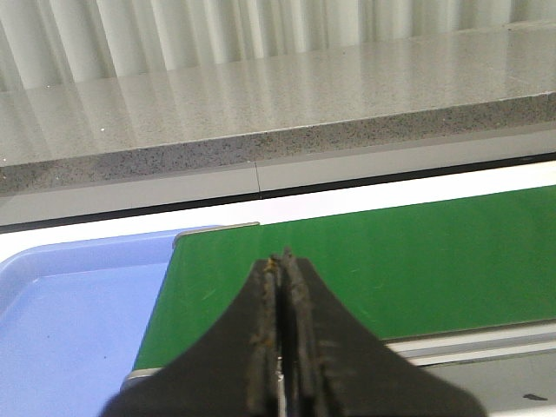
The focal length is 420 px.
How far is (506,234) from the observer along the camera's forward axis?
0.32 m

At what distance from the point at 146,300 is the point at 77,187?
0.24 m

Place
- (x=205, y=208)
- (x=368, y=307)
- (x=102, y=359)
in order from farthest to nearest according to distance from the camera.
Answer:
(x=205, y=208) → (x=102, y=359) → (x=368, y=307)

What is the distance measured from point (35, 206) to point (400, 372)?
618 mm

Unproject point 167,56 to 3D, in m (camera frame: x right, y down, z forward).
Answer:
(-0.255, -0.304, 0.978)

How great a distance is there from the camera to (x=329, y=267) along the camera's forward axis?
1.028 feet

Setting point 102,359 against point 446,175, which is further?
point 446,175

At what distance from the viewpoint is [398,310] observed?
0.27 m

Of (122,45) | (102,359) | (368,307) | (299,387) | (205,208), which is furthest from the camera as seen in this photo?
(122,45)

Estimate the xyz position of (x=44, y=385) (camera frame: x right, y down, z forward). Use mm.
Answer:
(-183, 153, 336)

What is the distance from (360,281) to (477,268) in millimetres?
79

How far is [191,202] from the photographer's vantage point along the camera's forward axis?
592 millimetres

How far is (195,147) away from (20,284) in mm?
245

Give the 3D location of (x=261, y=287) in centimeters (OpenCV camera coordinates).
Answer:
(-0.4, 2.3, 10.0)

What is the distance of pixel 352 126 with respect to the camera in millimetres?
544

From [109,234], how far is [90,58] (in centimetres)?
59.6

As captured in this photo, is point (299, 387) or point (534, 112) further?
point (534, 112)

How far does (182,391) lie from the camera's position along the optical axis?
61 mm

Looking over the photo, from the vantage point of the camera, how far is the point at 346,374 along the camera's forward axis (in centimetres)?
6.5

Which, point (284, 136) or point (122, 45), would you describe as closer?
point (284, 136)

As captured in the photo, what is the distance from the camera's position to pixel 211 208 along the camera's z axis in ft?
1.87

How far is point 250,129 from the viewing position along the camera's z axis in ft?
1.84

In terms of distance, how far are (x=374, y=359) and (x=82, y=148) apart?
0.58 meters
